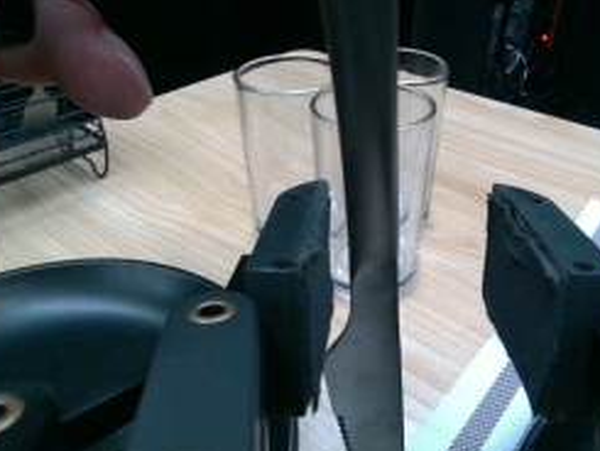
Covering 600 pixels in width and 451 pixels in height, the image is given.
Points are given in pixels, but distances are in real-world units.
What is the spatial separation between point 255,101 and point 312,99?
1.38 inches

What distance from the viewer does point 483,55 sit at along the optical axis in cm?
146.5

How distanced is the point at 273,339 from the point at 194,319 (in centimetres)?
1.3

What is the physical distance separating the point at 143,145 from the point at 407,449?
0.348m

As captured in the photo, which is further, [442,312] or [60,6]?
[442,312]

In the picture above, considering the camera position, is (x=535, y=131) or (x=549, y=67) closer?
(x=535, y=131)

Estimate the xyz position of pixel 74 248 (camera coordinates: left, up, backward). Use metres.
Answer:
(0.142, -0.015, -0.361)

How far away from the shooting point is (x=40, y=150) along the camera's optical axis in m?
0.423

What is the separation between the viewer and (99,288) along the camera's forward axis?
0.931 ft

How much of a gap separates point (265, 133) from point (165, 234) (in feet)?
0.378

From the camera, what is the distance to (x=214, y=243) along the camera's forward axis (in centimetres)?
35.6

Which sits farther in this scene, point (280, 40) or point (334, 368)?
point (280, 40)

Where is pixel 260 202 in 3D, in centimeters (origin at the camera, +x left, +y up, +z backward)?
(2.3, 1.4, -33.4)

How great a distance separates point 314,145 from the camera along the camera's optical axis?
0.885 feet

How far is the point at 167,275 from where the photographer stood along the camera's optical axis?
27.7cm

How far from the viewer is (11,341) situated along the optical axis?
26.9cm

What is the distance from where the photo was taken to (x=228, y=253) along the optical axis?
1.134 ft

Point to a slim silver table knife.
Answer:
[363,162]
